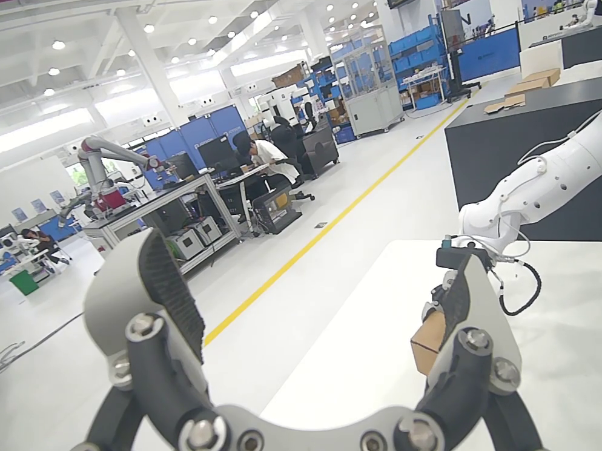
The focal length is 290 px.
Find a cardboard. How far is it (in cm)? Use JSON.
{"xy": [428, 339], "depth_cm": 47.2}
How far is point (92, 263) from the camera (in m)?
5.241
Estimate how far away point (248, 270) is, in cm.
277.2
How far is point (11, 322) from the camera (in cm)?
421.7
